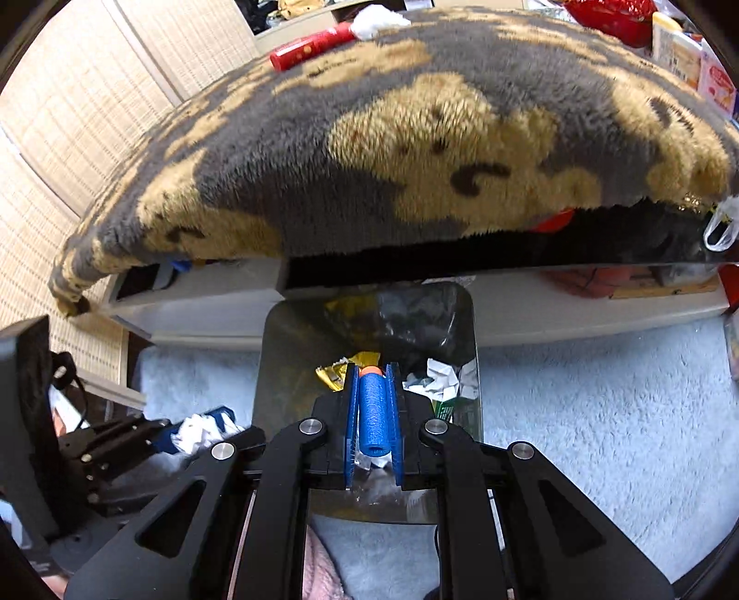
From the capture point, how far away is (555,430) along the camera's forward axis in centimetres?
33.1

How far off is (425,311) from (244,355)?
1.460ft

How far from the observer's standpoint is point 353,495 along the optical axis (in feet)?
0.586

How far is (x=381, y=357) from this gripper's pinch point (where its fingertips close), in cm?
10.2

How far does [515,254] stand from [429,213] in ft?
0.473

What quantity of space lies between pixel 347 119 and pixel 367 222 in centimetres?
6.3

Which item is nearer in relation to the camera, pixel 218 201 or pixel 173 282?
pixel 218 201

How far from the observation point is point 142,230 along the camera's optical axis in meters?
0.163

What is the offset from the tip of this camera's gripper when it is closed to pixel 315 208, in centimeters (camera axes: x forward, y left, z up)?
(2.0, 3.0, 8.9)

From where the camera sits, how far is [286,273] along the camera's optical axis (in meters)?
0.310

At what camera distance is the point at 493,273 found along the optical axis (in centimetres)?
25.1

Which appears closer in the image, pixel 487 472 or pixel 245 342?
pixel 487 472

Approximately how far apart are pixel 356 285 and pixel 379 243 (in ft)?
0.335

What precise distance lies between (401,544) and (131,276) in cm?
65.1

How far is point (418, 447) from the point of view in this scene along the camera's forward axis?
0.071 meters

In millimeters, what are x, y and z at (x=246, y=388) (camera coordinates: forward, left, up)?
(509, 240, -169)

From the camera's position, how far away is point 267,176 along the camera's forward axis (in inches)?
5.04

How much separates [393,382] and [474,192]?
0.330 ft

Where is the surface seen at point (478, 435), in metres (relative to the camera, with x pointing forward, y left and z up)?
(0.172, -0.076, -0.092)

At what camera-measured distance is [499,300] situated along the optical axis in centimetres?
36.3

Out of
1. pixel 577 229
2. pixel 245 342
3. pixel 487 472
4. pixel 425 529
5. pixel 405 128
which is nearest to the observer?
pixel 487 472

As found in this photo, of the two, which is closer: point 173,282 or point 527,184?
point 527,184

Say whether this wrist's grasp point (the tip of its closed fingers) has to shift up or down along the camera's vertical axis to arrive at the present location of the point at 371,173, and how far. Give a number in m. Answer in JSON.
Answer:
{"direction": "up", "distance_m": 0.098}

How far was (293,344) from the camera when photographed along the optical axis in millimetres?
256

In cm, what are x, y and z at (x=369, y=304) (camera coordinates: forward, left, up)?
(25.4, -0.1, -0.1)

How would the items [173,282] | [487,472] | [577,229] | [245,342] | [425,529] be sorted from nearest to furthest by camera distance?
[487,472], [577,229], [425,529], [173,282], [245,342]

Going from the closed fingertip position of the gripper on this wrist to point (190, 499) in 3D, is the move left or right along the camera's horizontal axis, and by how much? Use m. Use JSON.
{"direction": "left", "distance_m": 0.044}
